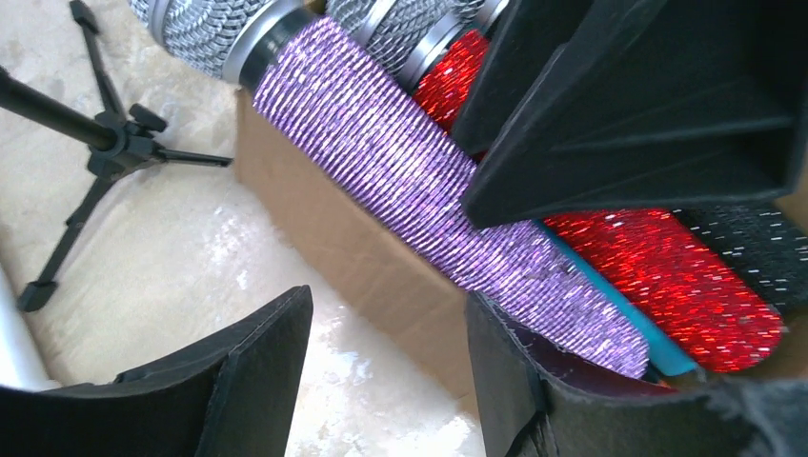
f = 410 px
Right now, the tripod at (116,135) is 0.208 m from the gripper tips.
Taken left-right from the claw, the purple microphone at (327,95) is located 0.019 m left.
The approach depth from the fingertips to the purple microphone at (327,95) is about 0.039 m.
